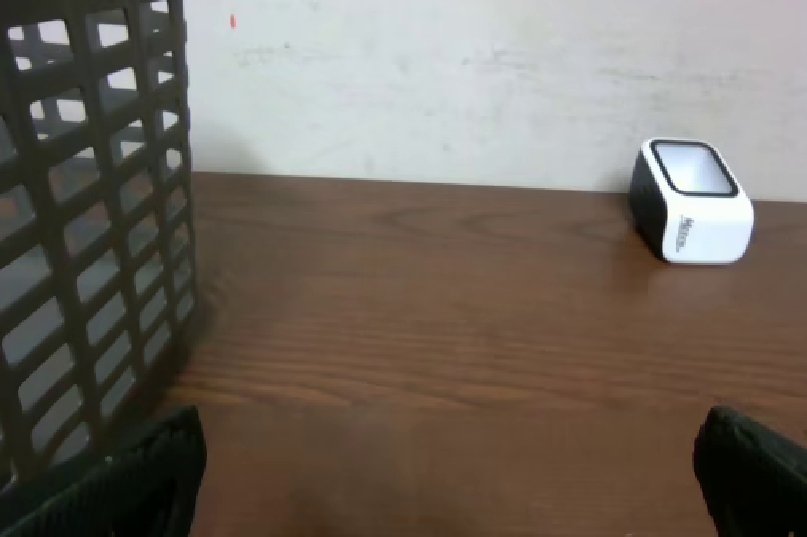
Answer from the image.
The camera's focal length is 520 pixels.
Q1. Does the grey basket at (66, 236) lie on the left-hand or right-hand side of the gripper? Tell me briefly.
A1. Left, I think.

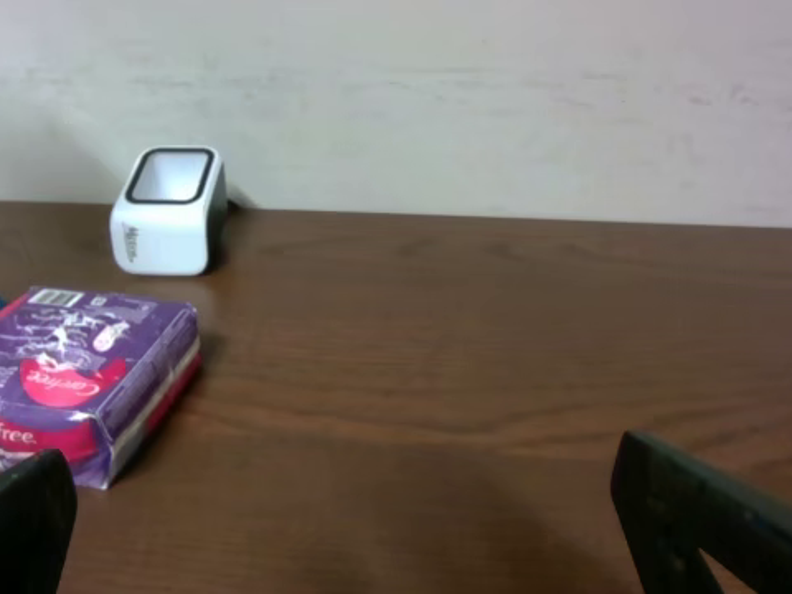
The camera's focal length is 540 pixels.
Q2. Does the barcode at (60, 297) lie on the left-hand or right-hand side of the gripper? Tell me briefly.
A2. Left, I think.

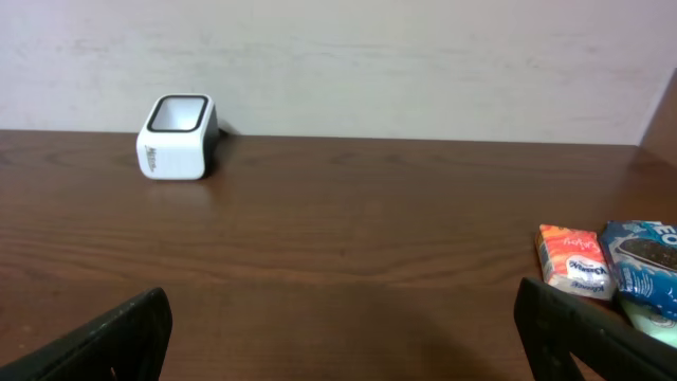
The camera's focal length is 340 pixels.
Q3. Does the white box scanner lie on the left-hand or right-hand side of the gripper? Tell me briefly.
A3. Left, I think.

